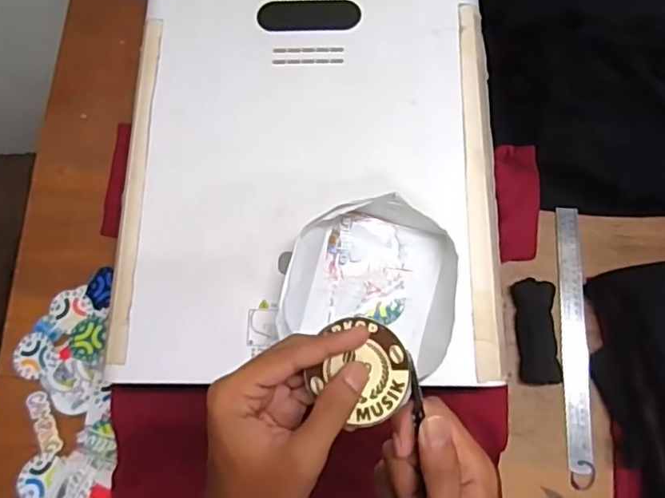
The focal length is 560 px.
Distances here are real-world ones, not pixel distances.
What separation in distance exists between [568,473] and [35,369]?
67.1 cm

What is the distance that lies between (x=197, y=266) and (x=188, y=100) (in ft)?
0.651

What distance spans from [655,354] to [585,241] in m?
0.175

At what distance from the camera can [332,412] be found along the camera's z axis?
0.324 meters

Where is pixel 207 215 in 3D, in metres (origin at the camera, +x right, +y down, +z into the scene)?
(-0.134, -0.036, 0.602)

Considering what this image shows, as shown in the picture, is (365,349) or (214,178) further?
(214,178)

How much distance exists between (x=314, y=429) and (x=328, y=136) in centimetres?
37.8

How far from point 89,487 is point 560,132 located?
72.3 centimetres

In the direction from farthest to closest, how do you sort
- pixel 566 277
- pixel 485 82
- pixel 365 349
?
pixel 566 277 > pixel 485 82 > pixel 365 349

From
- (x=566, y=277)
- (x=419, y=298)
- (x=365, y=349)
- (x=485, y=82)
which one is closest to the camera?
(x=365, y=349)

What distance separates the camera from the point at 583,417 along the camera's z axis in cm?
69.4

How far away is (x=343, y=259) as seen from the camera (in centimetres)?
57.8

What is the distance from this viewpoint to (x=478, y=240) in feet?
1.914

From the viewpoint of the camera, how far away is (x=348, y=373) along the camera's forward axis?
0.339m

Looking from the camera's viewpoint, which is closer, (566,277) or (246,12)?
(246,12)

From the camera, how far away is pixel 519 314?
722mm

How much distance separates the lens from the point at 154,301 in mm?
584

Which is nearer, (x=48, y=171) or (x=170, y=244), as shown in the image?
(x=170, y=244)

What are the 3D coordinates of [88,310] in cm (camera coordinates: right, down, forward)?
(-32.4, 8.0, 75.2)

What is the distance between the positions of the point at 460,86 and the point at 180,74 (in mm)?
327

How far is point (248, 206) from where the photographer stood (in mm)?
600

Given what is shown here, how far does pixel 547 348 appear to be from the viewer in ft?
2.318

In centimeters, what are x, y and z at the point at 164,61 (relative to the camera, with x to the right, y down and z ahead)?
(-20.0, -22.5, 65.8)
